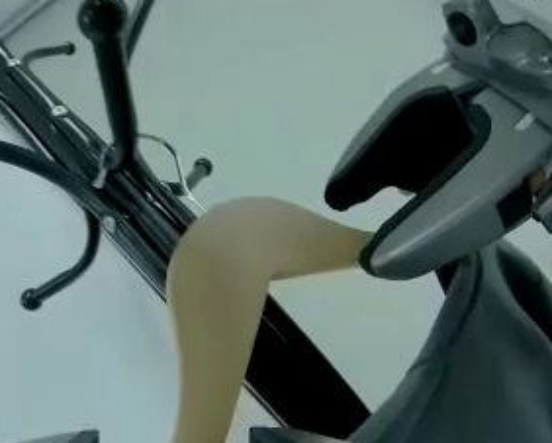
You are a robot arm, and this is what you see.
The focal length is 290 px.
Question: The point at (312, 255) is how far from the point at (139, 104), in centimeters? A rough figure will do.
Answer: 83 centimeters.

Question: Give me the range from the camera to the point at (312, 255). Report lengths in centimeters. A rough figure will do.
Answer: 16 centimeters.

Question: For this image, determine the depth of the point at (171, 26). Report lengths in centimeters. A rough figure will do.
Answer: 90 centimeters.

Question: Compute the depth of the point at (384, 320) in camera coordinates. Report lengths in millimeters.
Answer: 697 millimeters.

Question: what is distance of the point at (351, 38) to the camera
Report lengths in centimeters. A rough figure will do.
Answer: 102 centimeters.

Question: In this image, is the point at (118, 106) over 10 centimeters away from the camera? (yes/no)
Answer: Yes.

